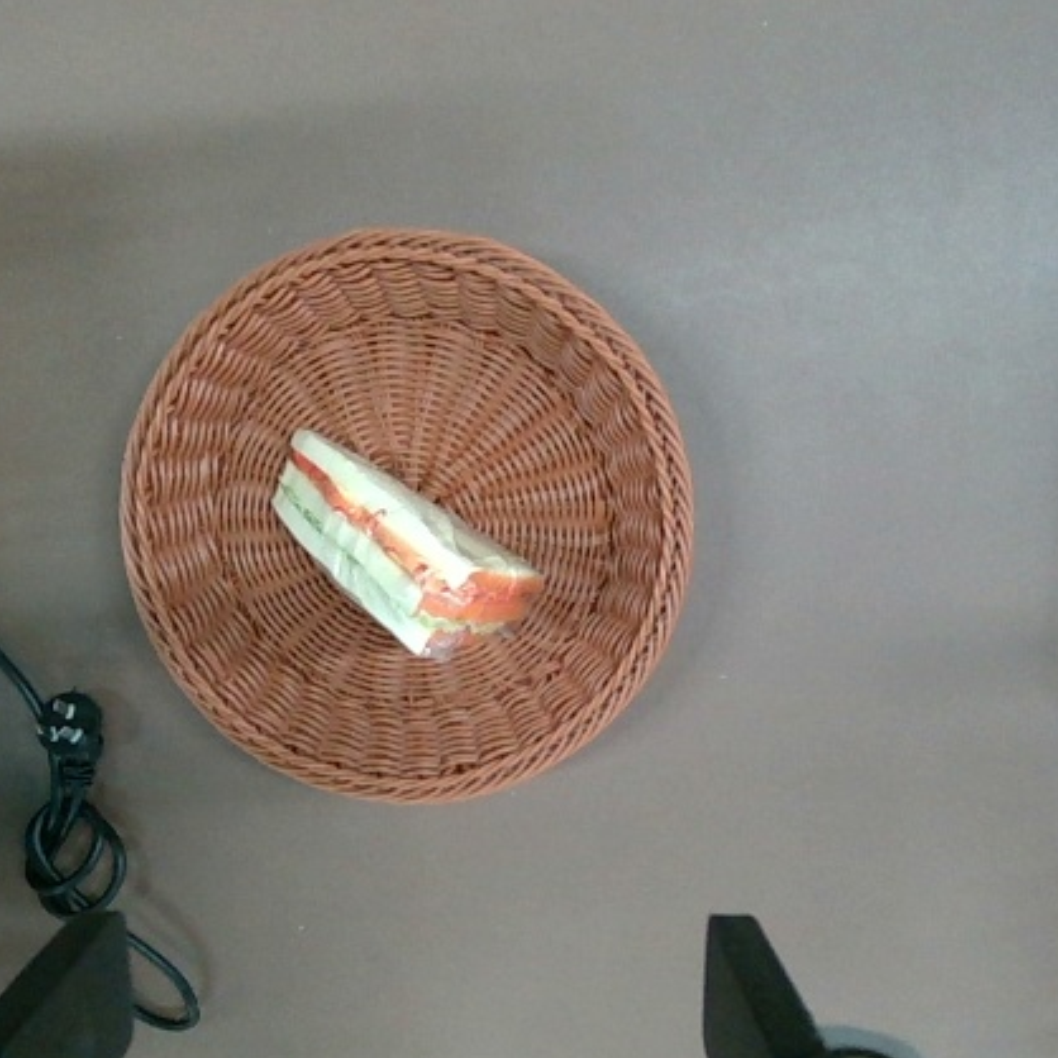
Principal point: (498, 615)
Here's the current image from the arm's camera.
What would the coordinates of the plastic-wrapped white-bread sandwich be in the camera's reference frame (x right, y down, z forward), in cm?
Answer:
-3.2, -1.8, 43.6
